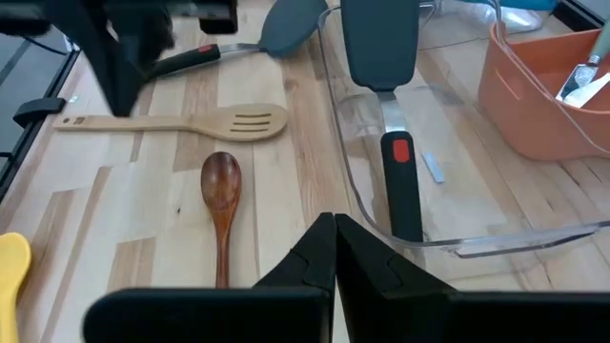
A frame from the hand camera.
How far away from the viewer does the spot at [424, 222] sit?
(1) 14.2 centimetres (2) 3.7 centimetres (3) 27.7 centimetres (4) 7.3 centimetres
3

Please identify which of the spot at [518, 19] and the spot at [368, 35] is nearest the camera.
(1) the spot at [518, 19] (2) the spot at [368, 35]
2

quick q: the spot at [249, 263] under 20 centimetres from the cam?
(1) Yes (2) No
2

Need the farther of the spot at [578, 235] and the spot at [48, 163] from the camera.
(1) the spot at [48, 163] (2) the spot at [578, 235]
1

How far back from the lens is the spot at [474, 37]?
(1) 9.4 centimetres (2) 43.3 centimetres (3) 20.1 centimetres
2

